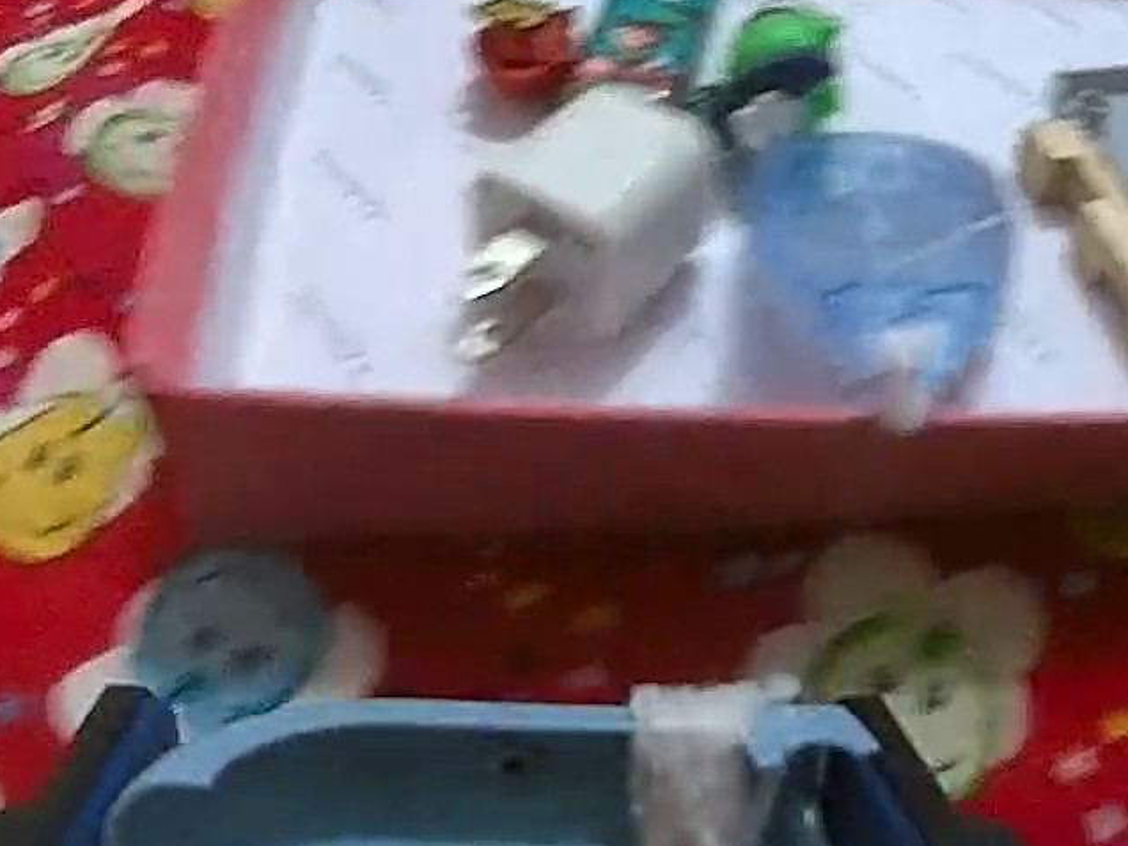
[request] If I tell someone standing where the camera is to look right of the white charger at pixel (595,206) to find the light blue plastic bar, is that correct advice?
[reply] no
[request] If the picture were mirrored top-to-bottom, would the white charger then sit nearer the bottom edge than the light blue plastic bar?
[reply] yes
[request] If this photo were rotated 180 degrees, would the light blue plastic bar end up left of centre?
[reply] no
